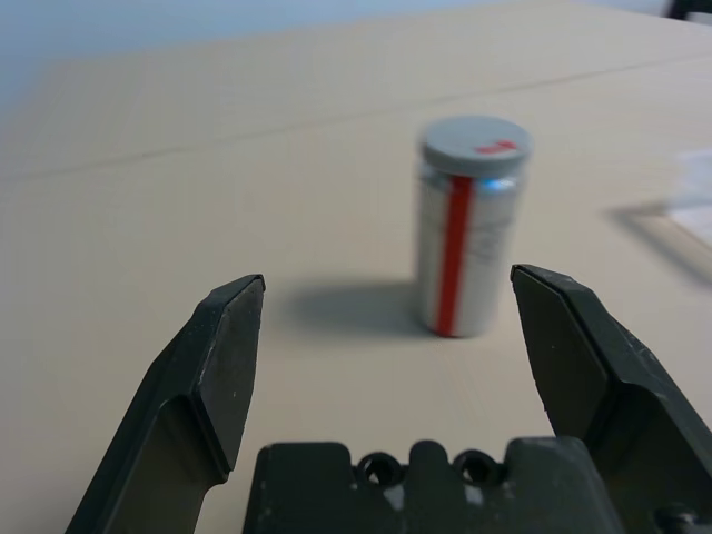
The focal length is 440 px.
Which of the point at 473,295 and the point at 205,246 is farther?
the point at 205,246

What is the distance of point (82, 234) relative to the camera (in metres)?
0.330

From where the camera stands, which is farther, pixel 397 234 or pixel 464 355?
pixel 397 234

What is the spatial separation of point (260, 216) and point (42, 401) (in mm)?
188

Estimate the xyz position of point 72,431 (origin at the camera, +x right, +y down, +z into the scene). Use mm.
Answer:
(-132, 75, 202)

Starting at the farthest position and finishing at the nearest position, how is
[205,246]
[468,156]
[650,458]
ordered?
[205,246] > [468,156] > [650,458]

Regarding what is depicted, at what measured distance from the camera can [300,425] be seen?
0.204m

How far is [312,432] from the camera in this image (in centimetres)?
20.1

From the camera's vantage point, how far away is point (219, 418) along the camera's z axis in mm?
85

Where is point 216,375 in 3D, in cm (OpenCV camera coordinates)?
(-2.8, 2.1, 8.7)

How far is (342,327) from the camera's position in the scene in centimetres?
25.3

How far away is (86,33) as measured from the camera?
2.747 feet

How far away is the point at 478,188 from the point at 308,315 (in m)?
0.125

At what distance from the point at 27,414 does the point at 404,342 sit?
19.0cm

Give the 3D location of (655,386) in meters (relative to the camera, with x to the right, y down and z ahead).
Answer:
(0.049, 0.019, 0.072)

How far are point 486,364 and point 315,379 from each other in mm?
90

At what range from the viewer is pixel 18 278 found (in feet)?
0.952

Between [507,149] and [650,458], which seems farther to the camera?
[507,149]

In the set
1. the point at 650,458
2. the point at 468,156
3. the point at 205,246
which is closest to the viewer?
the point at 650,458

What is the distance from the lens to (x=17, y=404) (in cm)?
21.4

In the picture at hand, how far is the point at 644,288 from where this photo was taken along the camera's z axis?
0.917ft

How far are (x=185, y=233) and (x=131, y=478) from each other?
11.39 inches

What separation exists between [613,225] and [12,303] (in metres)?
0.420
